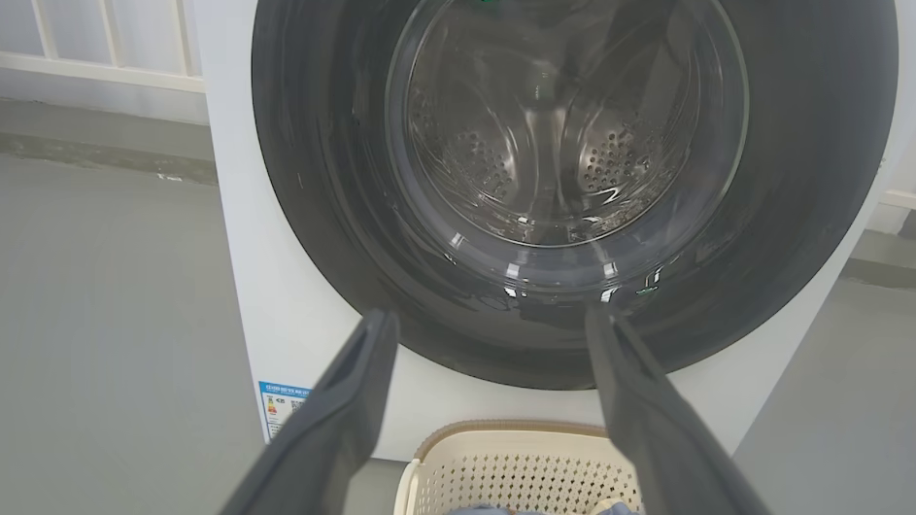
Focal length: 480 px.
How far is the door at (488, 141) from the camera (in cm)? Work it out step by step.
Actual size ~ 45.8 cm
Opposite edges: (260, 141), (885, 141)
Size in pixels = 885 - 260 = 625 px
Distance = focal length * actual size / size in pixels = 480 * 45.8 / 625 = 35.2 cm
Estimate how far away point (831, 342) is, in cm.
97.8
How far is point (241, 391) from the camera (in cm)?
66.9
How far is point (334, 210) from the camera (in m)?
0.40
